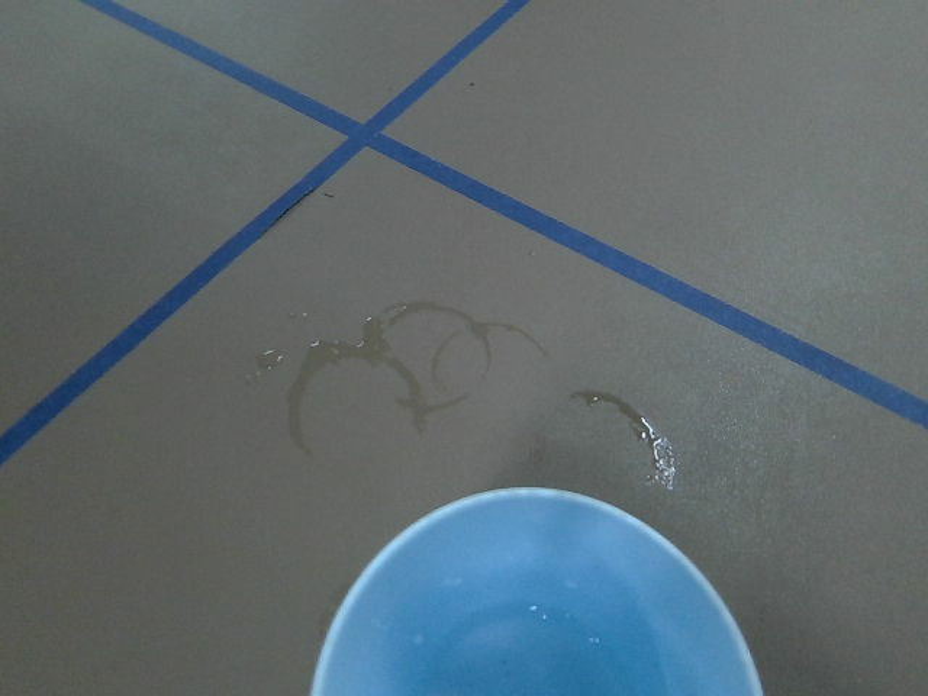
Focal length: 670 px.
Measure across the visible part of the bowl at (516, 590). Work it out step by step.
Real span ≈ 6.8 cm
Opposite edges: (350, 592), (715, 592)
Span in pixels = 715 − 350 = 365 px
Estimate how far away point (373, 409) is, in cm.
23.8
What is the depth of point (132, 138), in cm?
31.6
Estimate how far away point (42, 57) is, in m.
0.35
